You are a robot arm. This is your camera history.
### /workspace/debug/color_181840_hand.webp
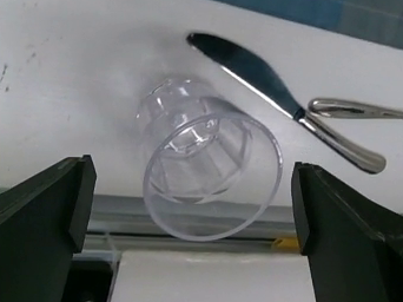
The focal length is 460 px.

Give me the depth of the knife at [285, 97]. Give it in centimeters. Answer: 35.7 centimetres
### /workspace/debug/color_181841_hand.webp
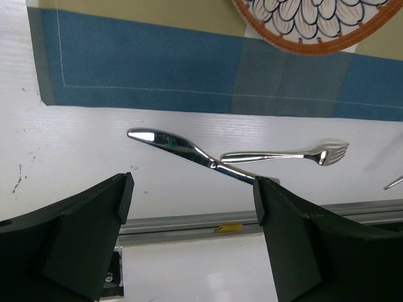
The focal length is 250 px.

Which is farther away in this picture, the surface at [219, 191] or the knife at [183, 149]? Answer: the surface at [219, 191]
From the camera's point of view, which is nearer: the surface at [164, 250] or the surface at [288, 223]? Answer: the surface at [288, 223]
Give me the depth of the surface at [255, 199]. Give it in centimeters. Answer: 15.8 centimetres
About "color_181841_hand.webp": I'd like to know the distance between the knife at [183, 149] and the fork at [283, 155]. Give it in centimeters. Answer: 13.9 centimetres
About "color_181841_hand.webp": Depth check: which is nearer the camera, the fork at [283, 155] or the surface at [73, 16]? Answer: the surface at [73, 16]
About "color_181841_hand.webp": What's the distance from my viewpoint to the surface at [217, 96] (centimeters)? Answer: 26.9 centimetres
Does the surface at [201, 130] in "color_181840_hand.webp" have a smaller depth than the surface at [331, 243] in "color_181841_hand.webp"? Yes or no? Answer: no
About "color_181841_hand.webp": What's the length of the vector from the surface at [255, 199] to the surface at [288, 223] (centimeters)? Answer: 6.0 centimetres
